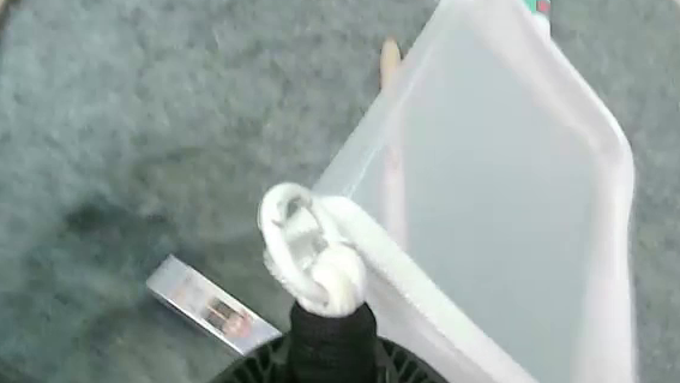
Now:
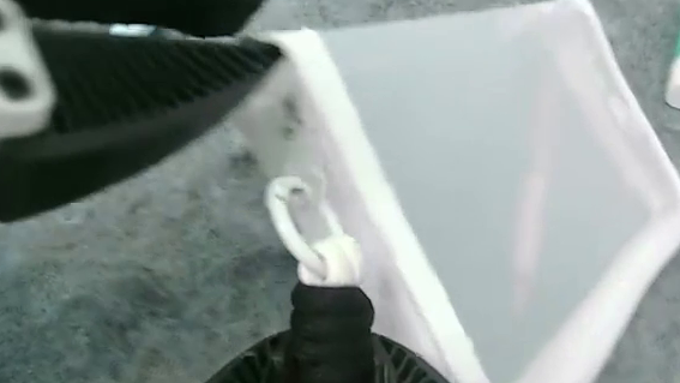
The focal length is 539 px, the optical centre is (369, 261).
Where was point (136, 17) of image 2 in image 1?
out of view
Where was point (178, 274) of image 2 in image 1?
[31, 353]
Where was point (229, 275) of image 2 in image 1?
[88, 342]
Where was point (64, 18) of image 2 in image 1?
out of view
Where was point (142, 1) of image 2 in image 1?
out of view
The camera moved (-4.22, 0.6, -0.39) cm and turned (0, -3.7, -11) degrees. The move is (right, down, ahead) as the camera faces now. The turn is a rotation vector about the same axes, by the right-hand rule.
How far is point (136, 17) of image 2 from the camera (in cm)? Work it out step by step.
Same point in image 1: out of view, so can't triangulate
Depth by eye ≈ 14.8 cm
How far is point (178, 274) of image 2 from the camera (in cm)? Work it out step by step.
Same point in image 1: (31, 353)
Lens distortion: small
With the camera's turn undone = (31, 353) rotated by (0, 3.7, 11) degrees = (67, 289)
Parallax in x = 67 - 178 = -111 px
Pixels from centre = 67 - 369 = -302 px
Depth = (focal length × move right - pixels from centre × move ahead) / parallax = (539 × (-4.22) - (-302) × (-0.39)) / (-111) = (-2274.58 - 117.78) / (-111) = -2392.36 / (-111) = 21.6 cm
